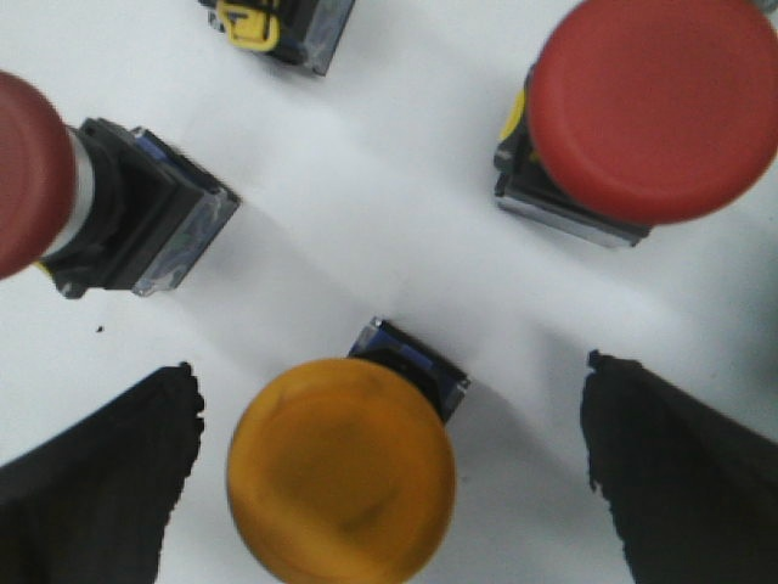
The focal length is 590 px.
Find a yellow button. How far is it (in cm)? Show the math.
Location: (342, 473)
Opposite edges: (232, 438), (455, 467)
Apparent size = sqrt((455 - 232)**2 + (467 - 438)**2) = 225 px
Actual size ~ 3.7 cm
Depth = focal length * actual size / apparent size = 590 * 3.7 / 225 = 9.7 cm
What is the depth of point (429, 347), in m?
0.167
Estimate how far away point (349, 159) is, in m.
0.172
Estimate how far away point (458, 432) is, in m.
0.166
